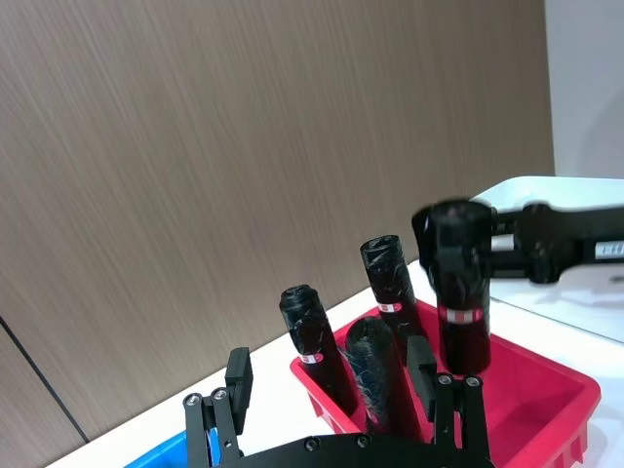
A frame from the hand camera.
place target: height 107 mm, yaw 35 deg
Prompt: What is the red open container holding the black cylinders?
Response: Basket

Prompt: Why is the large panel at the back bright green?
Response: It isn't green; the panel at the back is a brownish-beige colour.

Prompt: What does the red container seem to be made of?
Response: It seems to be made of plastic.

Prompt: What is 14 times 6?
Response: 84

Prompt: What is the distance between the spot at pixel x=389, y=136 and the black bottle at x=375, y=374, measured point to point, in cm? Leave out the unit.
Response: 45.1

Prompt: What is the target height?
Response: 107 mm

